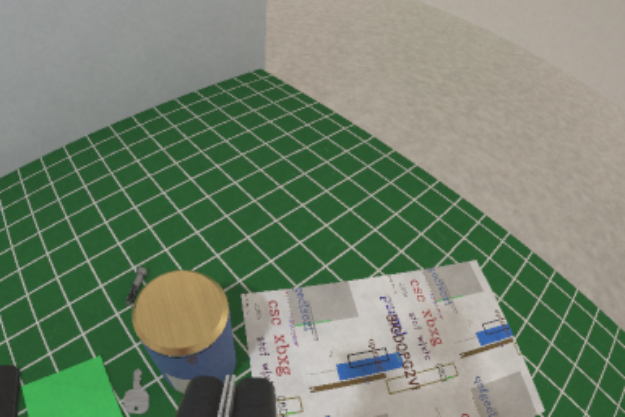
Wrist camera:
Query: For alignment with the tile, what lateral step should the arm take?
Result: 0.171m left
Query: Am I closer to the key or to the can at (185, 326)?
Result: The can
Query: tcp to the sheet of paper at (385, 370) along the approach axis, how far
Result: 0.235m
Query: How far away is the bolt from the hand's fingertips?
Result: 0.320m
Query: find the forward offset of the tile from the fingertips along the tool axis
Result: 0.189m
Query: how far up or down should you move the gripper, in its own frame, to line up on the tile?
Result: 0.144m down
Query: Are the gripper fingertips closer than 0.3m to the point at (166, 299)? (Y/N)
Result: Y
